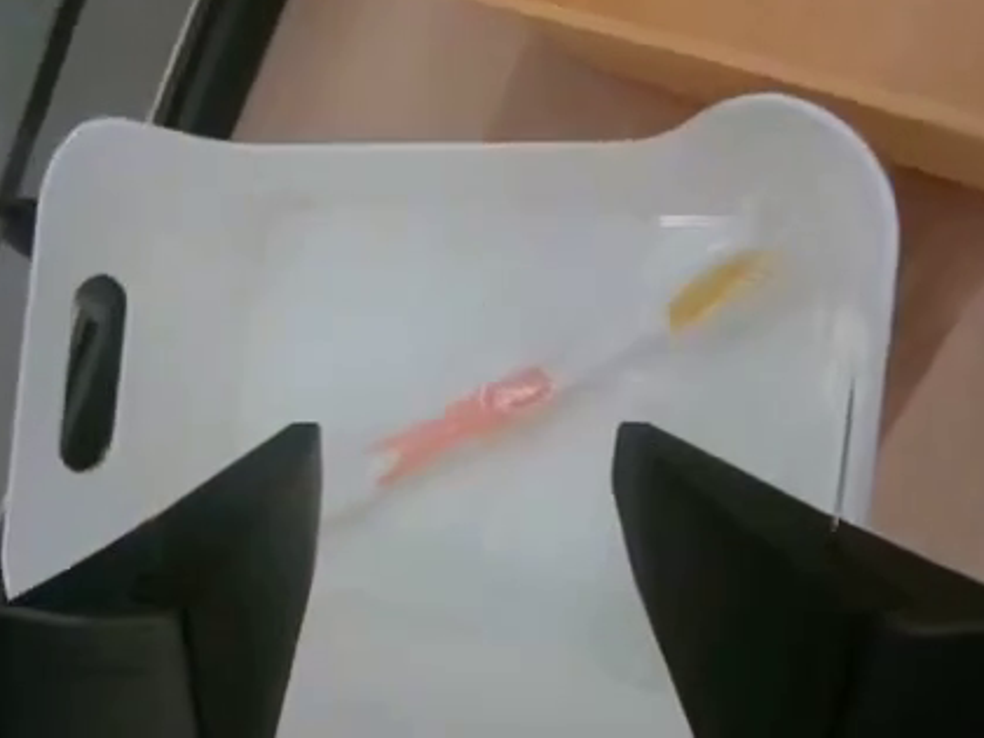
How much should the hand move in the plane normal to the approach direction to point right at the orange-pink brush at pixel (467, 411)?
right: 0.6 centimetres / down: 4.5 centimetres
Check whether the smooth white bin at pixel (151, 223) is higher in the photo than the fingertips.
yes
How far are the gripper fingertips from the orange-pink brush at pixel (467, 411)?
11.3 centimetres
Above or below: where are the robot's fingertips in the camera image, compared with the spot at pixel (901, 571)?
above
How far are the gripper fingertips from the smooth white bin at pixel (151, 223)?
14.1 centimetres
